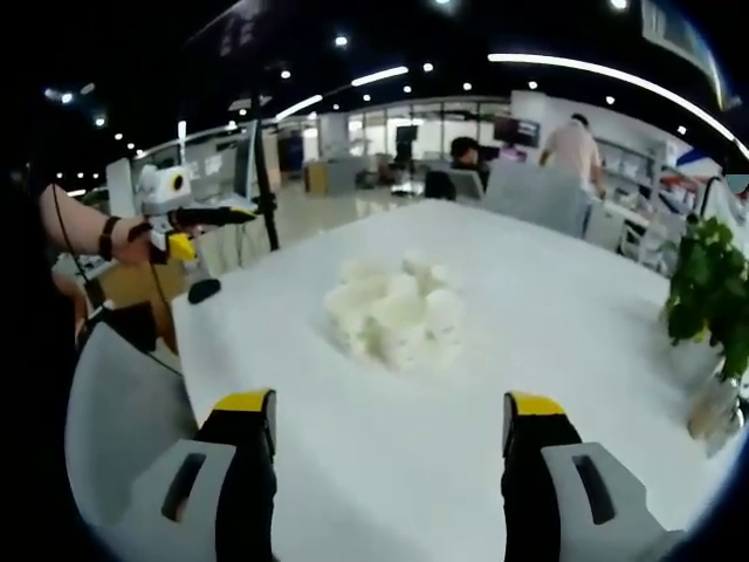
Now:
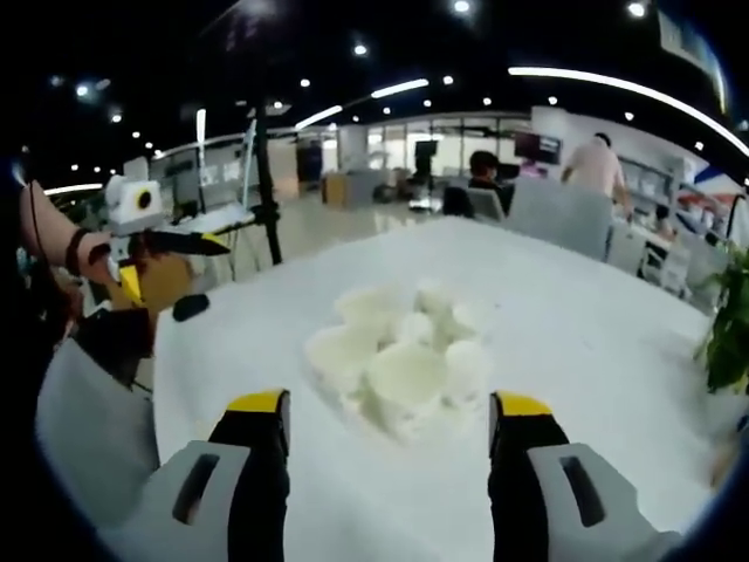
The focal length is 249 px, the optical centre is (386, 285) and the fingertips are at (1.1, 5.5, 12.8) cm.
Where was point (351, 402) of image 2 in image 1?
[358, 341]
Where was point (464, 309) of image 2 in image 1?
[440, 268]
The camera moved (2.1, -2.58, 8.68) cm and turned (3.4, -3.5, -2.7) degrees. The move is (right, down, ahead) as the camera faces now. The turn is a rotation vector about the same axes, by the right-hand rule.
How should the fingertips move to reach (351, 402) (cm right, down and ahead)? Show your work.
In image 1: (358, 341)
Lens distortion: too large to triangulate
Estimated depth ≈ 24.7 cm
Right of the camera ≈ -3.8 cm
Down from the camera ≈ 12.7 cm
From the fingertips = (right, down, depth) − fingertips = (-3.8, 12.7, 24.7) − (1.1, 5.5, 12.8) = (-4.9, 7.2, 11.9) cm
Between the fingers? no
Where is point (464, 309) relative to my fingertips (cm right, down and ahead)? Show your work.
In image 1: (440, 268)
Lens distortion: too large to triangulate
Estimated depth ≈ 29.3 cm
Right of the camera ≈ 9.5 cm
Down from the camera ≈ 3.0 cm
From the fingertips = (right, down, depth) − fingertips = (9.5, 3.0, 29.3) − (1.1, 5.5, 12.8) = (8.4, -2.5, 16.5) cm
Between the fingers? no
